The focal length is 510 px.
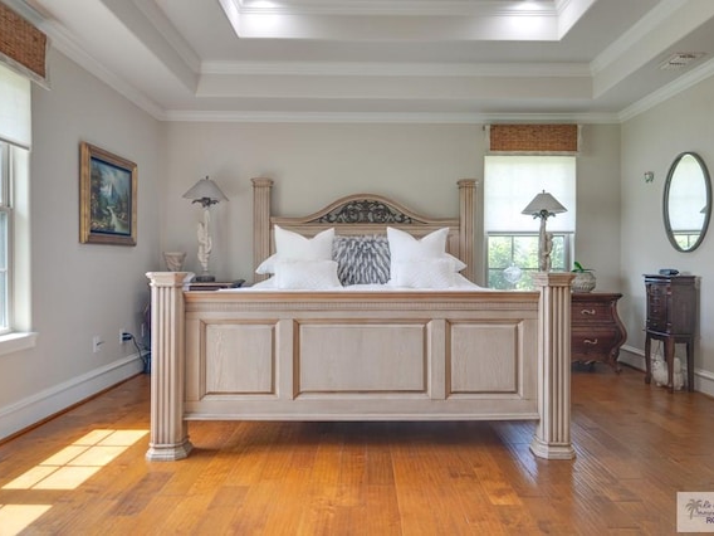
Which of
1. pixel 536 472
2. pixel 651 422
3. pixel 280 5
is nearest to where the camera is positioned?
pixel 536 472

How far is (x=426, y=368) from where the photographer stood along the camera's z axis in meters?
2.70

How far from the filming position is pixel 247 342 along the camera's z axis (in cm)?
269

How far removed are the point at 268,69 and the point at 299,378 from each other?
3.08m

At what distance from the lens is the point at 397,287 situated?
4.04 metres

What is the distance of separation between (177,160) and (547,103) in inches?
146

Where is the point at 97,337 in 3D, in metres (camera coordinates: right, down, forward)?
(-2.03, 0.55, 4.02)

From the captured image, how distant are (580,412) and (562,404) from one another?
1026 millimetres

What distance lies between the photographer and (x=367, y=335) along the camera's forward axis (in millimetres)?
2710

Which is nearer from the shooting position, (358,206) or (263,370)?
(263,370)

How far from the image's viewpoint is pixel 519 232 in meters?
5.22

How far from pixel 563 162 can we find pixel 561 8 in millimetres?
1715

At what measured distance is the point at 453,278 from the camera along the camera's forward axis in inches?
161

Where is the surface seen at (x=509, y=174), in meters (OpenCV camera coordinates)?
(1.58, -0.97, 5.21)

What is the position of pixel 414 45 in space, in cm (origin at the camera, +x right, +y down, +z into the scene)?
(47, -182, 414)

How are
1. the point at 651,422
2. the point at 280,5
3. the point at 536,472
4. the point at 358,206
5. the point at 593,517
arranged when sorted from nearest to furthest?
the point at 593,517 → the point at 536,472 → the point at 651,422 → the point at 280,5 → the point at 358,206

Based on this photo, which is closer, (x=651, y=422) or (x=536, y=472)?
(x=536, y=472)

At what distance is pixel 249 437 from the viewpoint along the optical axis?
296 centimetres

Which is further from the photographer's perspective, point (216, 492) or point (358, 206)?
point (358, 206)

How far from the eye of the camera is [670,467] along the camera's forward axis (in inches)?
97.4

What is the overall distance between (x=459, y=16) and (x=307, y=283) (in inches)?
94.3

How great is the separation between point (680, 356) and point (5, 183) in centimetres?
510

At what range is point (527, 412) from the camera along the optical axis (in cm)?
268
